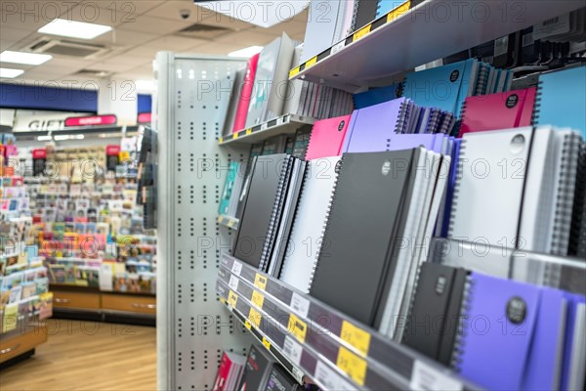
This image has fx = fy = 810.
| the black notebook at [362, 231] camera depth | 1.42 m |
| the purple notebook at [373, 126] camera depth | 1.66 m |
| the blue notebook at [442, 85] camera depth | 1.68 m |
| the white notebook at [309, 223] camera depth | 1.74 m |
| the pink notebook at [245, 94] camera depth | 2.43 m |
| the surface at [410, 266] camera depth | 1.34 m |
